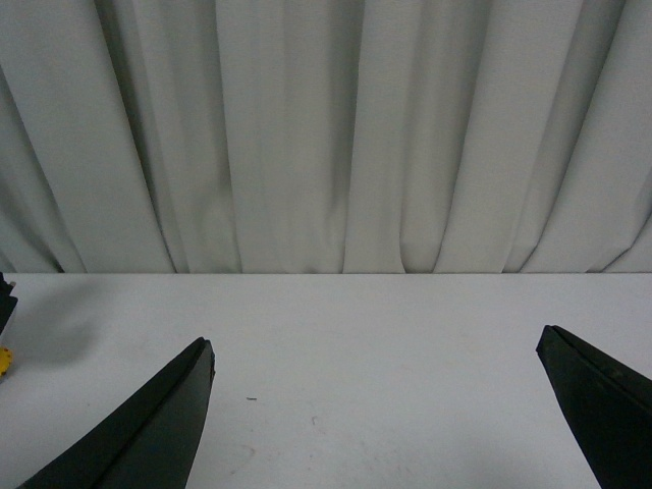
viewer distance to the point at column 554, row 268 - 563 mm
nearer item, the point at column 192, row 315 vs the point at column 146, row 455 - the point at column 146, row 455
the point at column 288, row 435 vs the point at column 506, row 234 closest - the point at column 288, row 435
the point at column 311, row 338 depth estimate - 468 mm
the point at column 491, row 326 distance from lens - 479 mm
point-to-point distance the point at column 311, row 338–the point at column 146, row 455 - 404 mm
